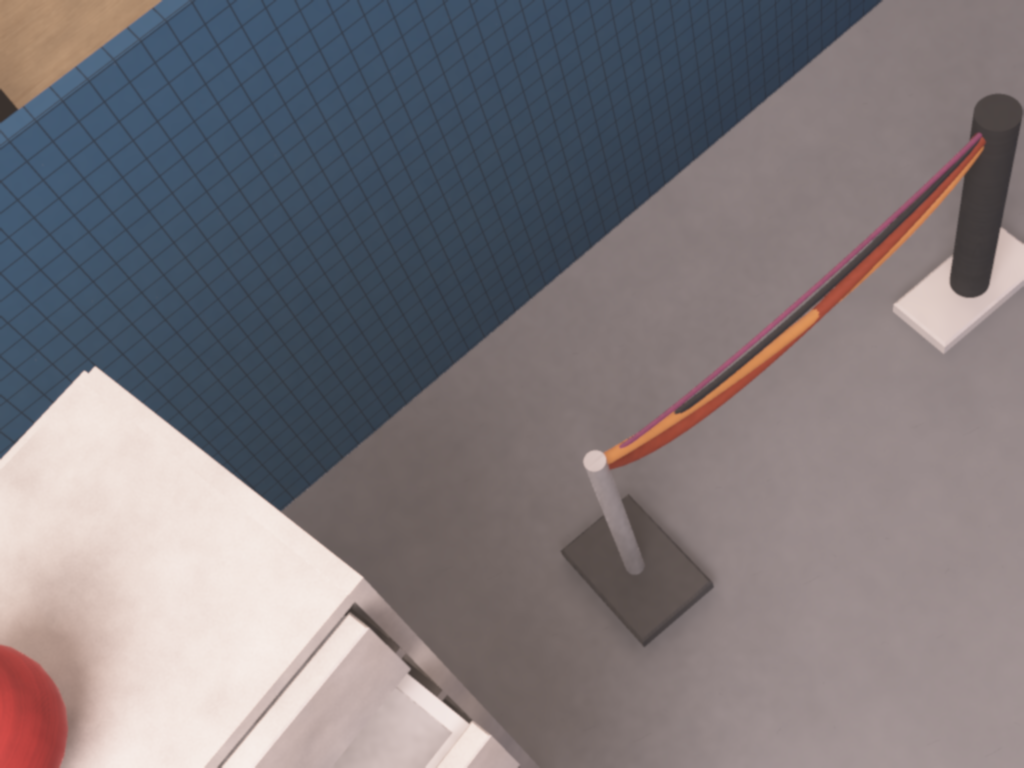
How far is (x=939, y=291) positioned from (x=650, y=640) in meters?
0.35

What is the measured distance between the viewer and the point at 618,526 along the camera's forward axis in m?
0.91

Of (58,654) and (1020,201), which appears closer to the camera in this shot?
(58,654)

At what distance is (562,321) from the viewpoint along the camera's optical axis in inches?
43.93

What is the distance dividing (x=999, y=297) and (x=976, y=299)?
17mm

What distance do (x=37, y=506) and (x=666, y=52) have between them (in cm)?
100.0

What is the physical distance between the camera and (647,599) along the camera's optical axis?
0.98 meters

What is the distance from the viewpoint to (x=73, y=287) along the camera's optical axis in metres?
1.12

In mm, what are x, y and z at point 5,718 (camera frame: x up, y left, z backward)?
(-130, 197, -530)

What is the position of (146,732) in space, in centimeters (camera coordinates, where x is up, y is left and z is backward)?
(-14.8, 15.5, -57.9)

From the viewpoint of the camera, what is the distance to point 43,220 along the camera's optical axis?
1057 mm

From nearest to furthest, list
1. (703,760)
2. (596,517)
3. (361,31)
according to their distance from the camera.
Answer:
(703,760), (596,517), (361,31)

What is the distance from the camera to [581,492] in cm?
104.4

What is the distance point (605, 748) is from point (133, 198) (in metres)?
0.57

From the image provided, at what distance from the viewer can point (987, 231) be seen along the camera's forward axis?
95.3 cm

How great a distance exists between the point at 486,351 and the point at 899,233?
366 millimetres

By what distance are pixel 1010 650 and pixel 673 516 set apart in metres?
0.25

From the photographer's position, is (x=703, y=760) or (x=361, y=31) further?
(x=361, y=31)

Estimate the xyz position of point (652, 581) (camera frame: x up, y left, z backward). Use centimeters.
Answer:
(-14.3, -10.1, -98.5)

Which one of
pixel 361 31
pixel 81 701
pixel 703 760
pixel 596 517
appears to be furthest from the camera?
pixel 361 31

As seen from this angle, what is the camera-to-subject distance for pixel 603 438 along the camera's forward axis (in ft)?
3.48

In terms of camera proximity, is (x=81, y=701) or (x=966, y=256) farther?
(x=966, y=256)

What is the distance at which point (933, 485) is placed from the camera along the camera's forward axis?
0.99m
